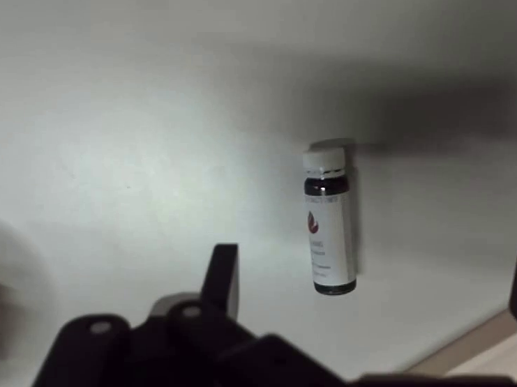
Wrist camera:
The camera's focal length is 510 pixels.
[request] the bottle at column 328, row 221 how wide
(Unit: m) Return JSON.
[reply] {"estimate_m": 0.02}
[request] The length of the bottle at column 328, row 221 is what? (Unit: m) Return JSON.
[reply] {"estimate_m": 0.08}
